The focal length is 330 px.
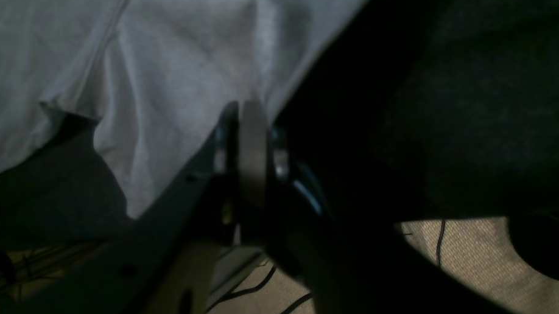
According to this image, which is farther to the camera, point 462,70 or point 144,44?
point 144,44

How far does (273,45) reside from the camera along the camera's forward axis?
109 mm

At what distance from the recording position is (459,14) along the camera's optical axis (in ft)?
0.322

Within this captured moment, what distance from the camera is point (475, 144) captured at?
104mm

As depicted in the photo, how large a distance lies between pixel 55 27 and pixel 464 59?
22.0 cm

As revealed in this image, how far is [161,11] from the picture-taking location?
13.8 centimetres

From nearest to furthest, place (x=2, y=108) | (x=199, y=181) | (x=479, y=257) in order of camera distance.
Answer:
(x=199, y=181), (x=2, y=108), (x=479, y=257)

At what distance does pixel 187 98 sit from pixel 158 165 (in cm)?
3.7

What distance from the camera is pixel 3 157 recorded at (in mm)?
270

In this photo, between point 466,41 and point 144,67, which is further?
point 144,67

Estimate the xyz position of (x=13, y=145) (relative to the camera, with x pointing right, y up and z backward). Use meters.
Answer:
(-0.216, 0.009, -0.256)

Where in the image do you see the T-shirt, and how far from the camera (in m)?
[22, 24], 0.218 m

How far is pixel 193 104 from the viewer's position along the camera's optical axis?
14.1cm

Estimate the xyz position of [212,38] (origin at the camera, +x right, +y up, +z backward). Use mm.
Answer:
(-27, 47, -129)

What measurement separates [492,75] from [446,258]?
823 millimetres

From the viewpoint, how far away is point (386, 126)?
11.5 cm

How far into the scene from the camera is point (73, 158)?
0.720 ft
